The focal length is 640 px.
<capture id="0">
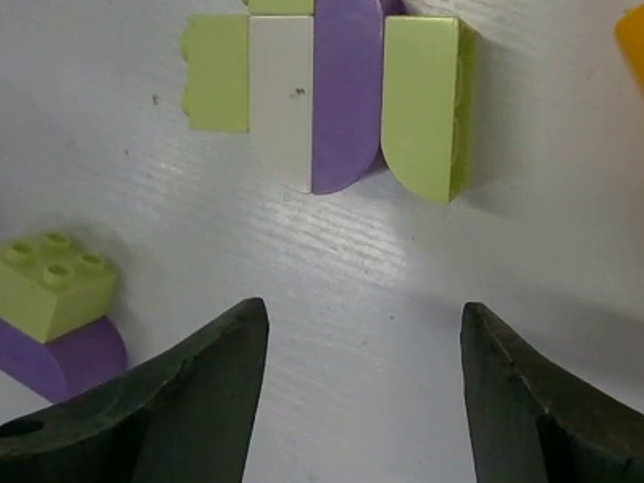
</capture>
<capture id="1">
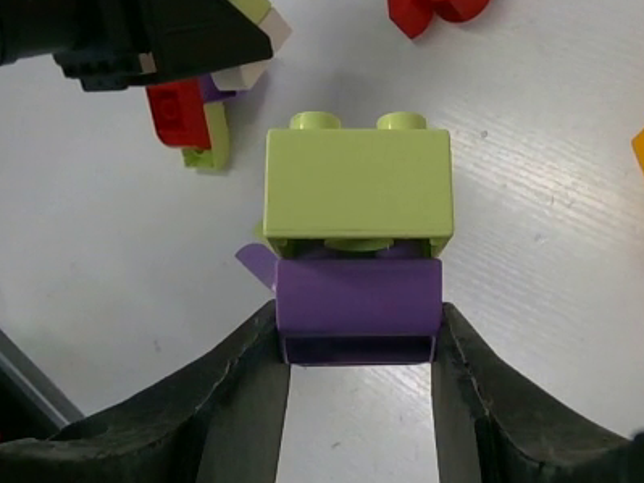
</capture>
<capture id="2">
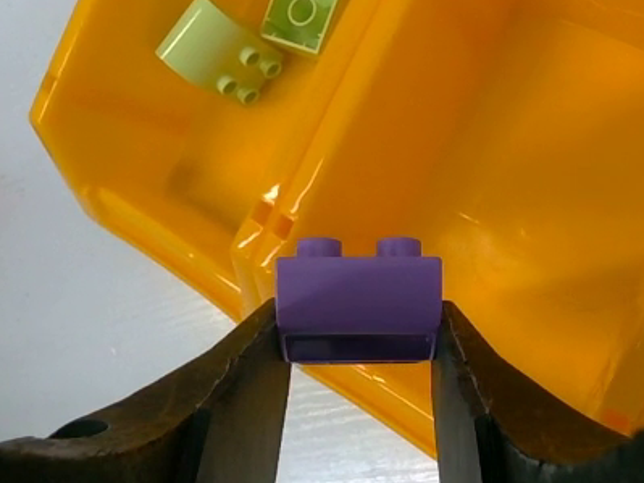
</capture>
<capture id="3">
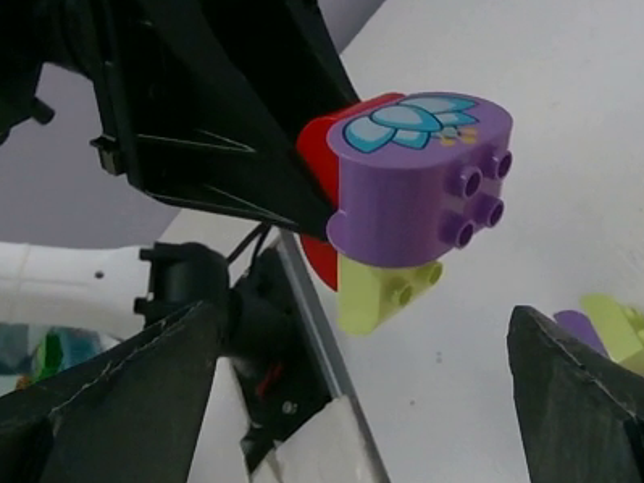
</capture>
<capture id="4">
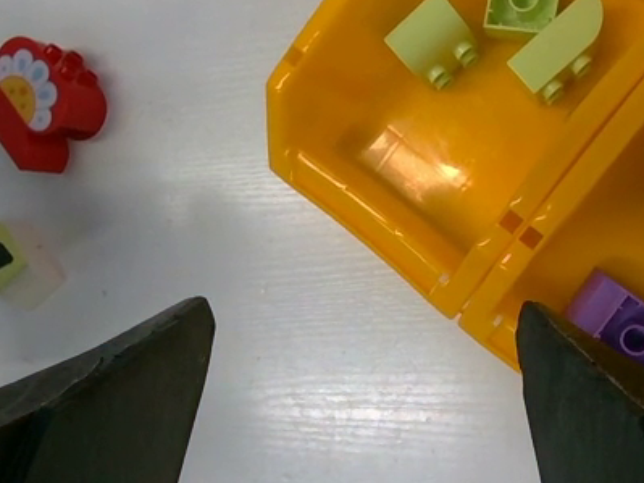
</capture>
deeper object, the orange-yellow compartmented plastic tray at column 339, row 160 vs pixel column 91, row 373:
orange-yellow compartmented plastic tray at column 339, row 160
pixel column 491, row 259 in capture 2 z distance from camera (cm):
24.2
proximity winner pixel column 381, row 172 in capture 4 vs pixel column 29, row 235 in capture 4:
pixel column 381, row 172 in capture 4
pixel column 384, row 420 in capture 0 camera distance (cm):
21.5
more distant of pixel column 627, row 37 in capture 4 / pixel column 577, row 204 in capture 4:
pixel column 627, row 37 in capture 4
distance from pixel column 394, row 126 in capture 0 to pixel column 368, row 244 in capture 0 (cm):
5.2
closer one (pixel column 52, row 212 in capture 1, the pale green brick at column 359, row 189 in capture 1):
pale green brick at column 359, row 189 in capture 1
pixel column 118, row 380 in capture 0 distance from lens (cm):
10.0
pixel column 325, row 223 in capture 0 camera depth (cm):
20.8
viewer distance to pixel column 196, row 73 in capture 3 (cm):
20.0
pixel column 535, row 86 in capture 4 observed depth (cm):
26.5
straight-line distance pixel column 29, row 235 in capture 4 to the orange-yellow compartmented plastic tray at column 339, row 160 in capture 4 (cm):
21.8
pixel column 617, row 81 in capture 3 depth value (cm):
43.4
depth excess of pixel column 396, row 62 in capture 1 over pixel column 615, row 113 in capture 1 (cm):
7.7
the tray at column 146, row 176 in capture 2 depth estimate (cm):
30.8
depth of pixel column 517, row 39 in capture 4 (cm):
29.1
